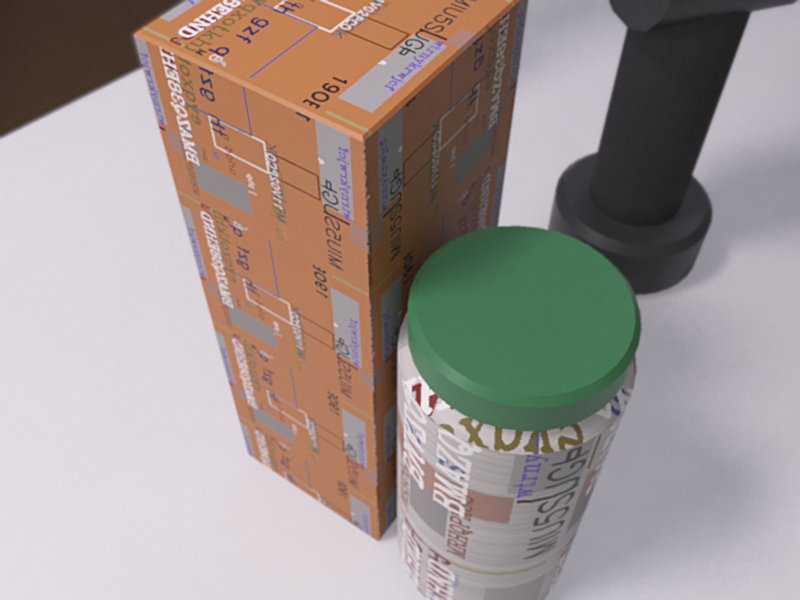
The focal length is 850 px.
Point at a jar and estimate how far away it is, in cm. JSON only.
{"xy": [507, 408], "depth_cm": 20.3}
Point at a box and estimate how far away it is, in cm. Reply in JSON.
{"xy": [329, 203], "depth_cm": 19.9}
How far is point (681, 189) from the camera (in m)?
0.385
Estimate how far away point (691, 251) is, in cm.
39.7
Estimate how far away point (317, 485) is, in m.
0.332
